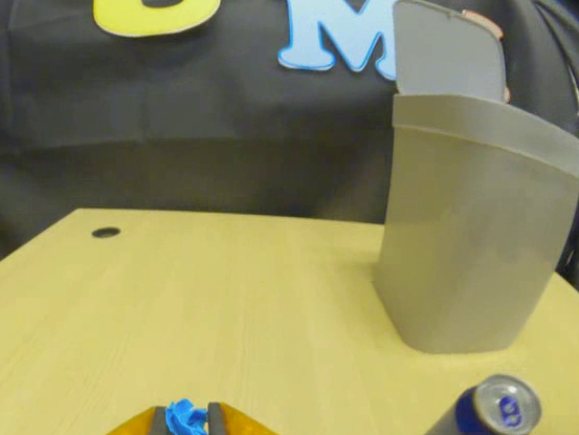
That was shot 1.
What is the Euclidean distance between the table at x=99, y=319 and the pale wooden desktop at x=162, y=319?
7.7 cm

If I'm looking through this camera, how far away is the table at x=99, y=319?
32.4 cm

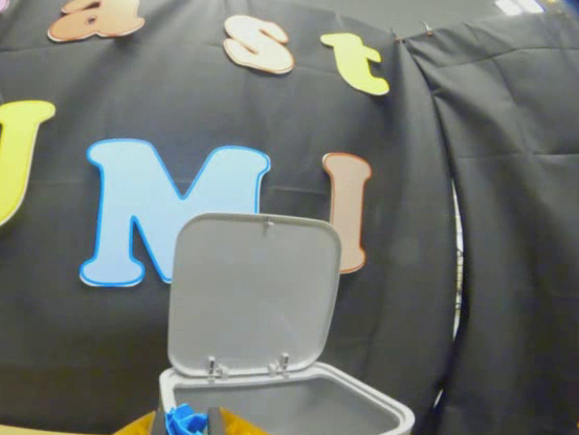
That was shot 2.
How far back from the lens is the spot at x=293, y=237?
42.2 cm

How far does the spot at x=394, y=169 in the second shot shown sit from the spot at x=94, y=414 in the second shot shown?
104.4 cm

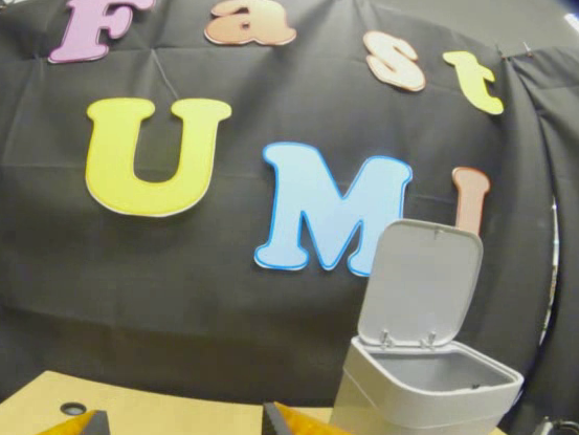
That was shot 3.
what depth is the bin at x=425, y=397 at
28.4 cm

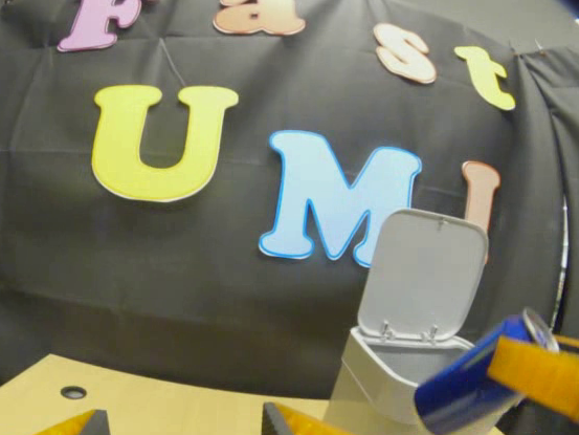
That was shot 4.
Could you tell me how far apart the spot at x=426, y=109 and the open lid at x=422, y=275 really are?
56.6 cm

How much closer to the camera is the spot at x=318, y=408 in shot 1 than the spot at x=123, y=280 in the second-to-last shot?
43.1 cm

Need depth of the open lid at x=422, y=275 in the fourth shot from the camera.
49.7 cm

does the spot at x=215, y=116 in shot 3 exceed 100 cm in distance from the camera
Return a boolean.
false

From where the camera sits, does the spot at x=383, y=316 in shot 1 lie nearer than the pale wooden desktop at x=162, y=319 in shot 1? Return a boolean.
false

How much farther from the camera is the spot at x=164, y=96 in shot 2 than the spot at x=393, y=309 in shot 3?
17.2 cm

